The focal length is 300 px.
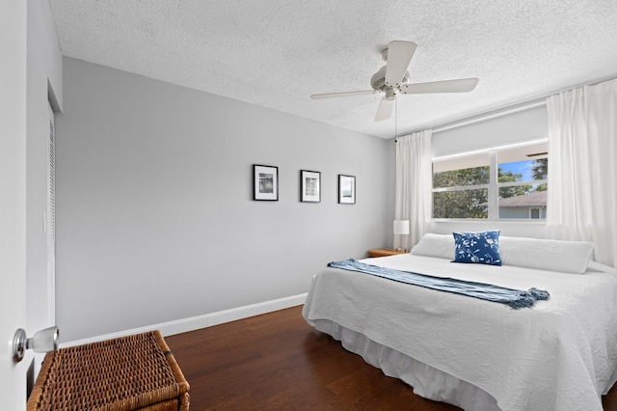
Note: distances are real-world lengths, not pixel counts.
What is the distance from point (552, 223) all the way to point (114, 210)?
435cm

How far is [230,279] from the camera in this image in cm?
335

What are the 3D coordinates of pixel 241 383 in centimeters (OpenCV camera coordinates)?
(-47, 125, 211)

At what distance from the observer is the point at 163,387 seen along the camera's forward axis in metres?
1.22

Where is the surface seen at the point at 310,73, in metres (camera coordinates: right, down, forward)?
(0.02, -1.21, 2.77)

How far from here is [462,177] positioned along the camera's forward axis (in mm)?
4203

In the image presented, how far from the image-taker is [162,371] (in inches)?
52.3

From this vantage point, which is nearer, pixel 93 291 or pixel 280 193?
pixel 93 291

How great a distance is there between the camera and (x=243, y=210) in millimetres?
3465

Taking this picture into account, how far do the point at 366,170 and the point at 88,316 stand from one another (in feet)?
12.8

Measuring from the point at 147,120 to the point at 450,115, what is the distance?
3.56 metres

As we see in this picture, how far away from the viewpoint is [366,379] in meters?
2.15

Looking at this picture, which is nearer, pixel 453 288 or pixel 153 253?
pixel 453 288

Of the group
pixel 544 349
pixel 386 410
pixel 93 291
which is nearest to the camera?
pixel 544 349

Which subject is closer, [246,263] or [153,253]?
[153,253]

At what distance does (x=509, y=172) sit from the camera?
3713 millimetres

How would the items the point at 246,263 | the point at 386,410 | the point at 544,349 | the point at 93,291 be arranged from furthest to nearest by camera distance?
the point at 246,263 → the point at 93,291 → the point at 386,410 → the point at 544,349

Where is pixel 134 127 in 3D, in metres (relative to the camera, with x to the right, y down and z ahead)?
(-1.62, -0.72, 2.80)

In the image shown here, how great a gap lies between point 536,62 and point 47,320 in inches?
160

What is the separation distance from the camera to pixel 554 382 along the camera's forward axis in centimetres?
146

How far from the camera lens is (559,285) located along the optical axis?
2.19 metres

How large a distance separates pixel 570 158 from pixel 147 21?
4.03 meters

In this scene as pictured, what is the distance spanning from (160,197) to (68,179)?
0.71 m
